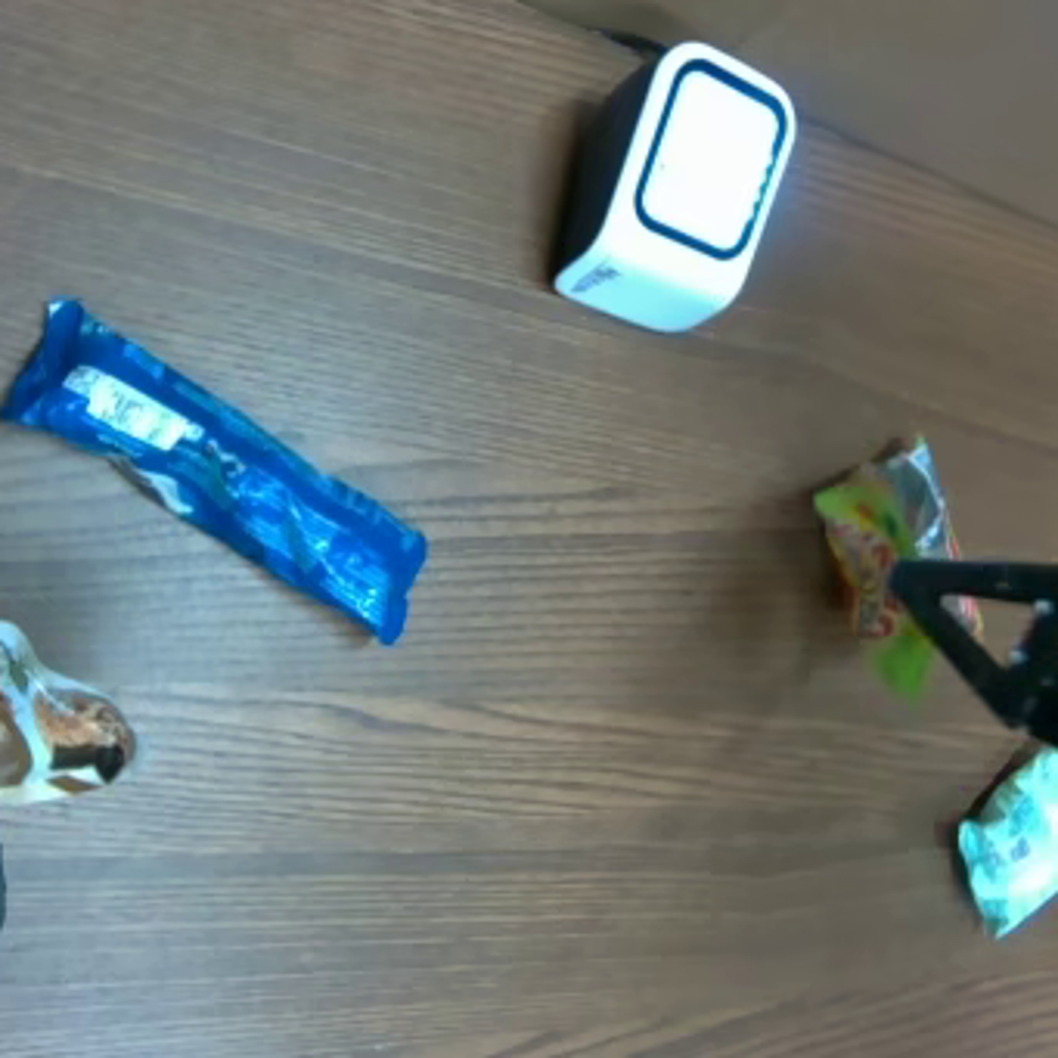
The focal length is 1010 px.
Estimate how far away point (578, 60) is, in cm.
56.2
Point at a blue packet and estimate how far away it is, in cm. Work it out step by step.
Location: (94, 392)
Opposite edges: (36, 357), (414, 578)
Span in pixels = sqrt((414 - 36)^2 + (578 - 357)^2) = 438 px
True span: about 18.4 cm
Depth = focal length * true span / span in pixels = 1010 * 18.4 / 438 = 42.4 cm
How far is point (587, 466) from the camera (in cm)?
54.8
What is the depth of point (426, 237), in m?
0.510
